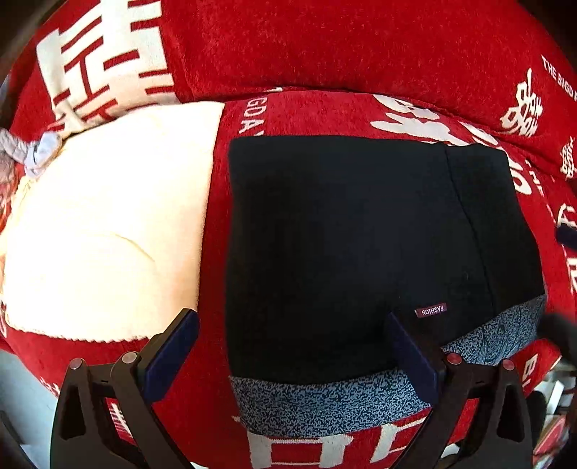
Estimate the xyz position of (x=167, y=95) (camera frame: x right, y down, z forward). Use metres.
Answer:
(-0.205, -0.250, 0.269)

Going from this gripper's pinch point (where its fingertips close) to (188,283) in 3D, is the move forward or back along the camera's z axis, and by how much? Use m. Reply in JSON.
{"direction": "forward", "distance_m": 0.039}

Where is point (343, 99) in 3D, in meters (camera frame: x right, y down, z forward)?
(0.078, -0.212, 0.267)

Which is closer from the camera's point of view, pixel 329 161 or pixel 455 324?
pixel 455 324

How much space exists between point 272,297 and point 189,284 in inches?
3.75

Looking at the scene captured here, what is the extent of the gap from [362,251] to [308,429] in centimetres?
10.0

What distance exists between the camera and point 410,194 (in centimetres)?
12.5

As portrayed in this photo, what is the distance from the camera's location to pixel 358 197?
0.125 meters

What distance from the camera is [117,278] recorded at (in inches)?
6.70

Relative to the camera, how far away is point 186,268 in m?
0.174

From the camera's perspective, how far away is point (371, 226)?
0.119 metres

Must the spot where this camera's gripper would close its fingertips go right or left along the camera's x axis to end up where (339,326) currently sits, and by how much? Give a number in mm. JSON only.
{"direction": "right", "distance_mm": 24}

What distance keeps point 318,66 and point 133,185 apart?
29.1 centimetres

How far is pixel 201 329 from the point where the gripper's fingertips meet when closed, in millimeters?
79

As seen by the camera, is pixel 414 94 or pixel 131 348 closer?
pixel 131 348

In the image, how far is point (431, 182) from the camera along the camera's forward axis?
128 millimetres

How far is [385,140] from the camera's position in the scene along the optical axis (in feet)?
0.470

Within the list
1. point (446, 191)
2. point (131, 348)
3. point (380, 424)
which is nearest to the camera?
point (380, 424)

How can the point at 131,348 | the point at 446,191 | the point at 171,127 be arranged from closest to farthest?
the point at 446,191 < the point at 131,348 < the point at 171,127

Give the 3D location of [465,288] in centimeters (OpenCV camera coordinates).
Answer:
(10.6, 2.6, 10.3)

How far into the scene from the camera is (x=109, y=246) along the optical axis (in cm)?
18.0

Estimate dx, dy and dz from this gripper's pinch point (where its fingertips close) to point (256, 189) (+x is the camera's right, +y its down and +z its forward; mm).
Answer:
(-20, -69, 2)

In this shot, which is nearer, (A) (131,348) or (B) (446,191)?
(B) (446,191)

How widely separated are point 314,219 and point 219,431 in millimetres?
179

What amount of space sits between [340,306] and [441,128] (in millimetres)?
341

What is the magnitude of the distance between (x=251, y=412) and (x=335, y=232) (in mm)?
110

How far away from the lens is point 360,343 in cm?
9.8
